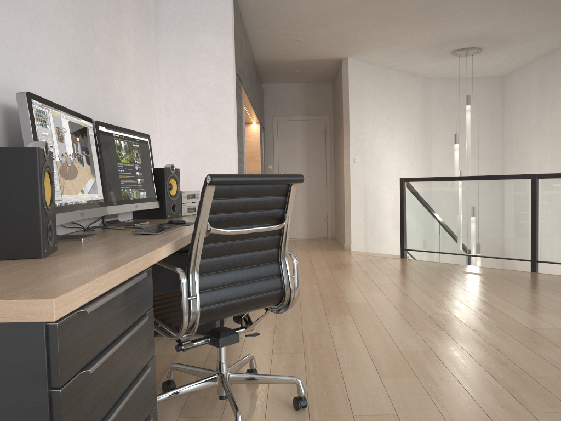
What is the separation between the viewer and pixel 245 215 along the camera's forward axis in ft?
6.09

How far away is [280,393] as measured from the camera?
2.21 metres

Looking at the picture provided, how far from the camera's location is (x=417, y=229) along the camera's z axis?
592cm

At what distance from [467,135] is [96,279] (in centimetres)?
623

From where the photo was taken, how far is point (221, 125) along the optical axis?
386cm

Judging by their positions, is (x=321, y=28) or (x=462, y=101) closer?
(x=321, y=28)

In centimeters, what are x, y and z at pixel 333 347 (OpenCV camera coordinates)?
(31, 80, 283)

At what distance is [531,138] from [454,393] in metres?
6.29

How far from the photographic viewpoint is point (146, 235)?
2.06 metres

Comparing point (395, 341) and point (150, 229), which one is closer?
point (150, 229)

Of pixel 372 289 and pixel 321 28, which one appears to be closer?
pixel 372 289

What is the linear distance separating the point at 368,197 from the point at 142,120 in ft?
14.4

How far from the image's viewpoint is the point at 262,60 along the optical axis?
6783 mm

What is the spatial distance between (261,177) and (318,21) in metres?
3.96

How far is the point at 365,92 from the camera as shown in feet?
23.1

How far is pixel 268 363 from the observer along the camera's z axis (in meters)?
2.59

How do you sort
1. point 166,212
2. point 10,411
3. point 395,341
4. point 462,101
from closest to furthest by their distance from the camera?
point 10,411
point 395,341
point 166,212
point 462,101

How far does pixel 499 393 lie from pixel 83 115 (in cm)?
223

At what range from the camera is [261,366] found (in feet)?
8.38

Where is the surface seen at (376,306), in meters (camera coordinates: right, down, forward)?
(0.74, 0.74, 3.75)

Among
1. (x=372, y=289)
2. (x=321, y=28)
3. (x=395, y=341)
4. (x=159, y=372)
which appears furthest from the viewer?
(x=321, y=28)

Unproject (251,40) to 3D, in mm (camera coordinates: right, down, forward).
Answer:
(-348, -2050, 5873)

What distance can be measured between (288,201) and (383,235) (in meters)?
5.69
